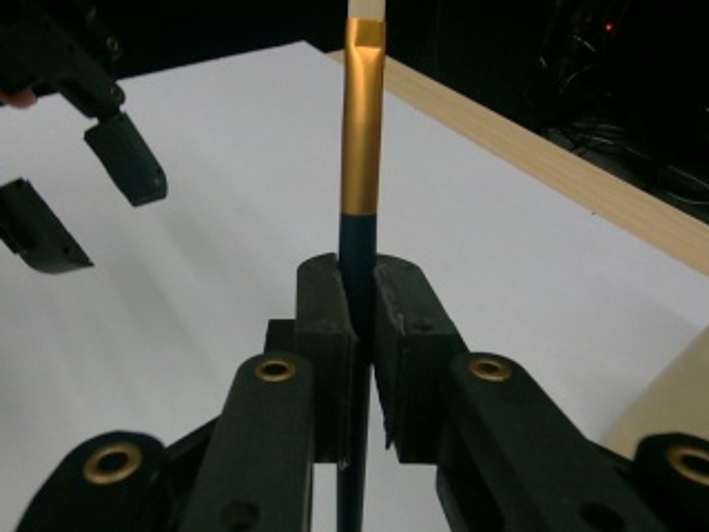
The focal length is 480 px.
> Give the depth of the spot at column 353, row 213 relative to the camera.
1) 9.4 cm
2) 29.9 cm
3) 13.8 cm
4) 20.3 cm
1)
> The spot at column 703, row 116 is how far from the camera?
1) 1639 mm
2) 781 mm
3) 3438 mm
1)
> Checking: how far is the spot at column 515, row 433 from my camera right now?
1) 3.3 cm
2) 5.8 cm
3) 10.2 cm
2)
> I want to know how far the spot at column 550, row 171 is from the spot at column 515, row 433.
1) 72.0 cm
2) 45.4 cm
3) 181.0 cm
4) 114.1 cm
2)
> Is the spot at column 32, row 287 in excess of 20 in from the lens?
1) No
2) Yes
1)
